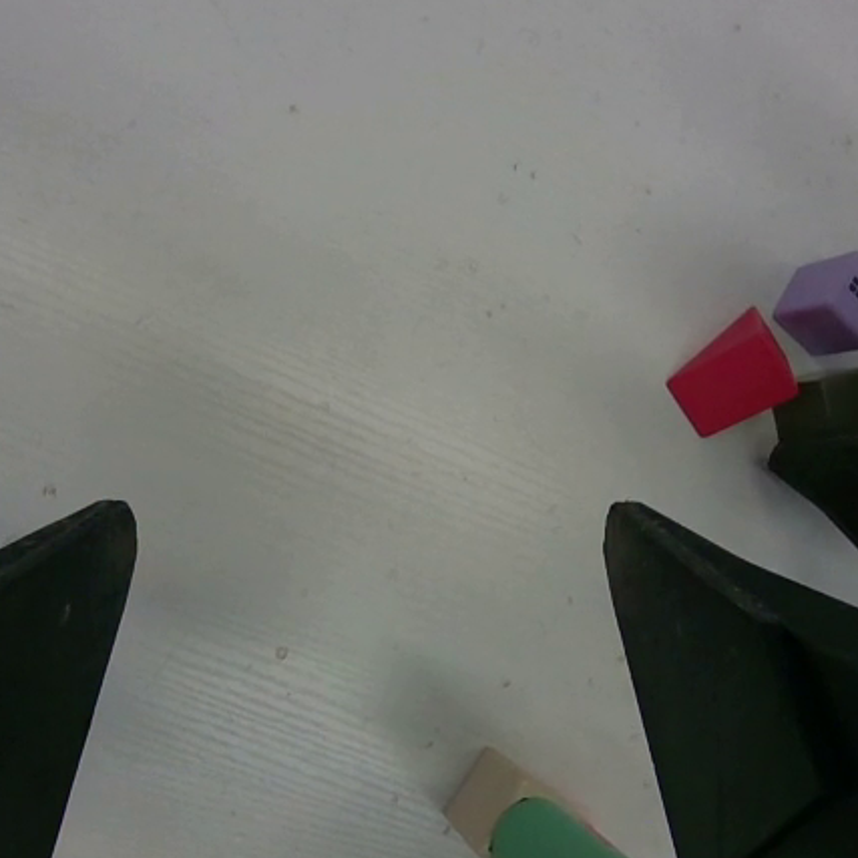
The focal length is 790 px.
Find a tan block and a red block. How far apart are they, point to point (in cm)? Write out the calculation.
Tan block: pixel (497, 782), depth ≈ 26.7 cm
Red block: pixel (738, 380), depth ≈ 30.6 cm
Gap in the image plane ≈ 17.2 cm
Depth gap = 30.6 - 26.7 = 3.9 cm
Distance = √(gap in the image plane² + depth gap²) = √(17.2² + 3.9²) = 17.6 cm
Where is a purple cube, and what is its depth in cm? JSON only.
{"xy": [836, 306], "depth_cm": 31.0}
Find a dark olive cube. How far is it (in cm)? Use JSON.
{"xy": [836, 402], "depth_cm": 30.9}
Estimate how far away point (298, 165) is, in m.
0.270
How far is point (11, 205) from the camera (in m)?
0.240
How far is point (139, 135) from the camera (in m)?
0.253
